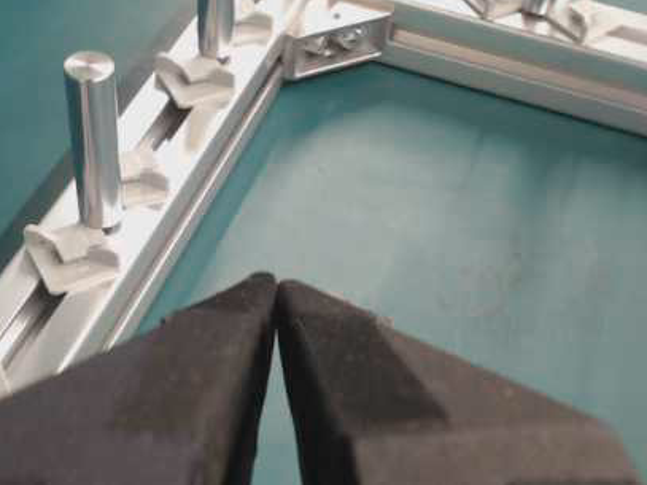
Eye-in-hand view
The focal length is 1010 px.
Prompt: What is the distance between the camera and the surface at (641, 415) in centimetres?
Response: About 28.4 cm from the camera.

Prompt: Find which of the surface at (210, 252) and the surface at (353, 120) lies farther from the camera.
Response: The surface at (353, 120) is further.

Prompt: Give the depth of the surface at (542, 180) relative to the camera. I need it in centimetres.
Response: It's roughly 34.3 cm from the lens.

